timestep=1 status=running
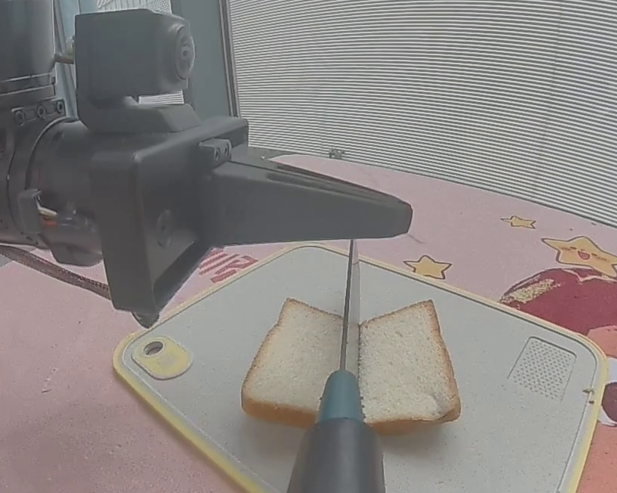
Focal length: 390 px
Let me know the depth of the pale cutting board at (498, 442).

Approx. 15.4 cm

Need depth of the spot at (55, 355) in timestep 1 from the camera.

Approx. 24.1 cm

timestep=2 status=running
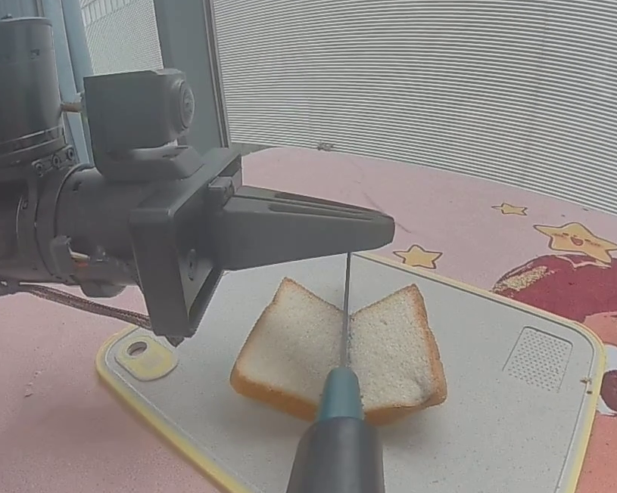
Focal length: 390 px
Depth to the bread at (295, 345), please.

Approx. 18.8 cm

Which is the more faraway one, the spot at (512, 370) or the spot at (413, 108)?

The spot at (413, 108)

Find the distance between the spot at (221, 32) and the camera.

Approx. 129.2 cm

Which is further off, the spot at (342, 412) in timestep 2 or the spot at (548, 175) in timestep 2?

The spot at (548, 175) in timestep 2

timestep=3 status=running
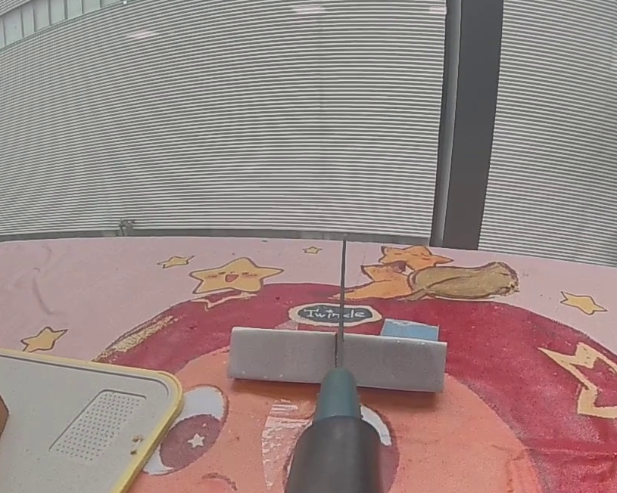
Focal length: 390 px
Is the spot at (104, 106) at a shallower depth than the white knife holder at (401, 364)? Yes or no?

No

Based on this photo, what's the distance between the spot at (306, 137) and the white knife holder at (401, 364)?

Approx. 73.1 cm

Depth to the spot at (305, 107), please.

Approx. 83.8 cm

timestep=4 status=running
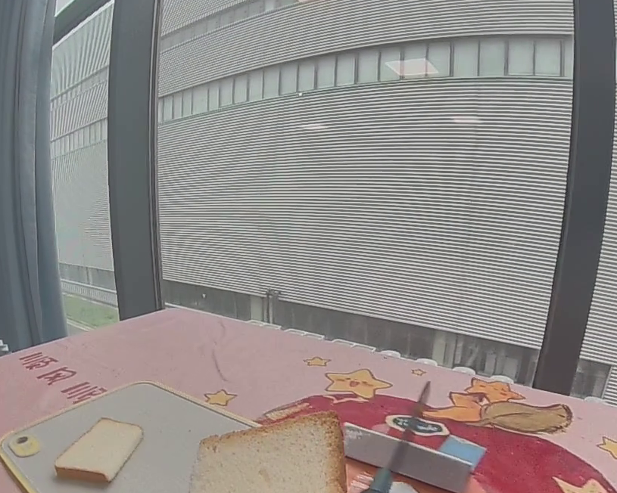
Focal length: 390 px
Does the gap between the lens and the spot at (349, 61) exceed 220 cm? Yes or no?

No

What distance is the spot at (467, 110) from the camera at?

Approx. 89.0 cm

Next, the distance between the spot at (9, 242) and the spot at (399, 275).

Approx. 186.9 cm

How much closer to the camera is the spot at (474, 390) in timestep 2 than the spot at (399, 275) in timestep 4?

83.9 cm

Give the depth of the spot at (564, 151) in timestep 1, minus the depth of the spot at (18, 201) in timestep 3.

-32.9 cm

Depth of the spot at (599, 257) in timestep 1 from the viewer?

Approx. 32.8 cm

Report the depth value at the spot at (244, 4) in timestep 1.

Approx. 123.9 cm

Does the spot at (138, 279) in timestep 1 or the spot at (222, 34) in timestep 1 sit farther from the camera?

The spot at (222, 34) in timestep 1

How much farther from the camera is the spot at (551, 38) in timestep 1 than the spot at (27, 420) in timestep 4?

36.0 cm

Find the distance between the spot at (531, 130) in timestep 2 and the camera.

Approx. 79.9 cm

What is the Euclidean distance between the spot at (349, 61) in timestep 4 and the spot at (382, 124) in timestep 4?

Approx. 20.6 cm

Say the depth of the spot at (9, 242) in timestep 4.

Approx. 172.9 cm

